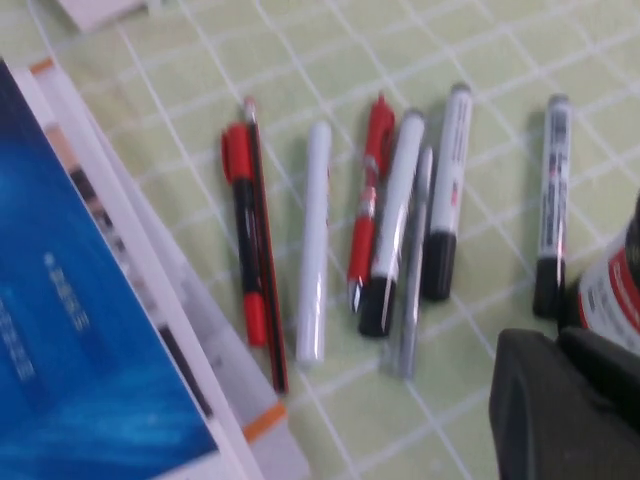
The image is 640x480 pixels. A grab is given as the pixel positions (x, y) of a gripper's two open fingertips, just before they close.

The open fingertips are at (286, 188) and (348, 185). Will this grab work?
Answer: Yes

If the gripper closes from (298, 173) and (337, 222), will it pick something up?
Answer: No

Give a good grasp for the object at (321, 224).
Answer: [[290, 224], [340, 220]]

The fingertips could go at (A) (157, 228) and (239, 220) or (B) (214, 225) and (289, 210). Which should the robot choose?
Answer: B

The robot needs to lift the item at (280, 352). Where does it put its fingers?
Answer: [[218, 238], [288, 230]]

